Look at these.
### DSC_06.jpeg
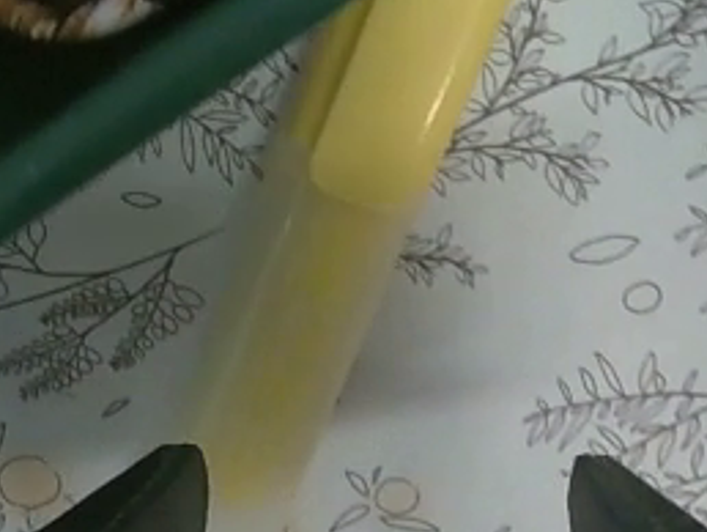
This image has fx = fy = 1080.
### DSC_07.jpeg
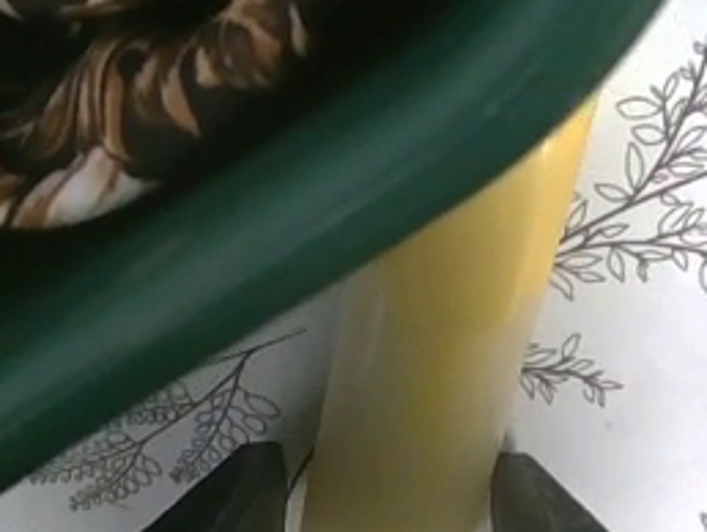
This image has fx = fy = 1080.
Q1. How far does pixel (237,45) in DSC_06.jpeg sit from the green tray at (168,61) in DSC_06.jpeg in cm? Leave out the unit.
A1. 0.5

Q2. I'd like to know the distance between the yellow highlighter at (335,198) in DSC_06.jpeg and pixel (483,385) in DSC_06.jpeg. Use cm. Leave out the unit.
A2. 4.8

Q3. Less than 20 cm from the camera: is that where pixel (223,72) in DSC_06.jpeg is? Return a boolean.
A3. True

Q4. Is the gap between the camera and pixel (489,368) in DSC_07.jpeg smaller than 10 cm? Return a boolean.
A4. False

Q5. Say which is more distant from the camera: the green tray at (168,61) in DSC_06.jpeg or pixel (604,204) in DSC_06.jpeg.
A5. pixel (604,204) in DSC_06.jpeg

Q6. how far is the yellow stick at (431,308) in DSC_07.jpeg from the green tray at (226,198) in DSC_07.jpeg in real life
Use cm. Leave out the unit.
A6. 7.6

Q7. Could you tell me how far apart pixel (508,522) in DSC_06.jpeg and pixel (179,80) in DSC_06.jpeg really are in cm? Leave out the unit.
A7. 13.2

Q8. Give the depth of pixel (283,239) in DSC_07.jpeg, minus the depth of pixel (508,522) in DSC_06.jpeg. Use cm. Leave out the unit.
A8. -14.0

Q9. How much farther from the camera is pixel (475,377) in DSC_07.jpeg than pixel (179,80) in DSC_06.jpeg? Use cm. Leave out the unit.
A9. 5.1

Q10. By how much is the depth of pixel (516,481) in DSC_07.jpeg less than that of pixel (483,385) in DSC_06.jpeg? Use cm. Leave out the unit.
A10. 5.9

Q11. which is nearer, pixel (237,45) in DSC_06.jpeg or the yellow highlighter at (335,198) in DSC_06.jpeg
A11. pixel (237,45) in DSC_06.jpeg

